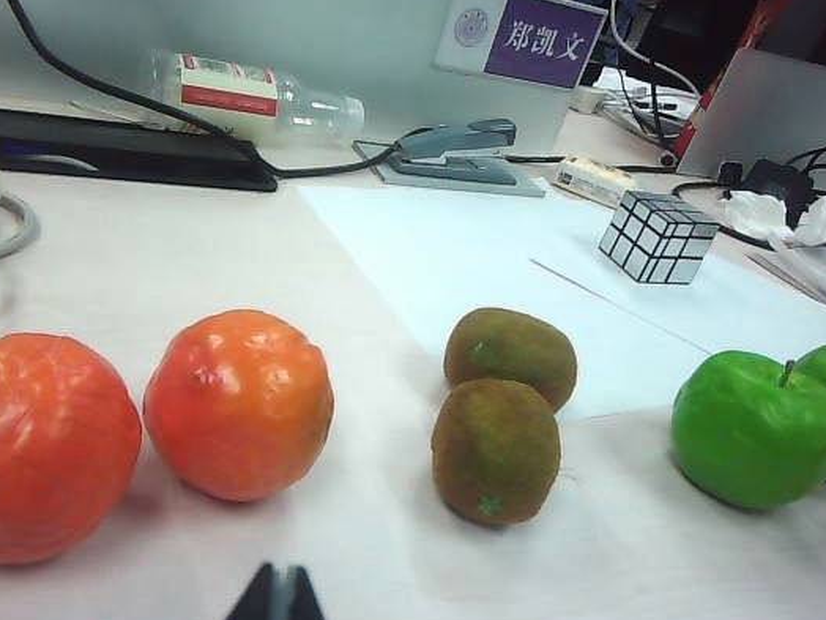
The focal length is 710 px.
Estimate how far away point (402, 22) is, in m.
0.688
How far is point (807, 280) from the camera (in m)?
0.695
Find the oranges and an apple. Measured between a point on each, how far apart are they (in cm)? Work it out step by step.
Oranges: at (19, 445), depth ≈ 22.3 cm
Apple: at (755, 428), depth ≈ 35.0 cm
Gap in the image plane ≈ 30.0 cm
Depth gap = 35.0 - 22.3 = 12.7 cm
Straight-line distance = sqrt(gap in the image plane^2 + depth gap^2) = sqrt(30.0^2 + 12.7^2) = 32.6 cm
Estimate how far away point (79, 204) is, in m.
0.486
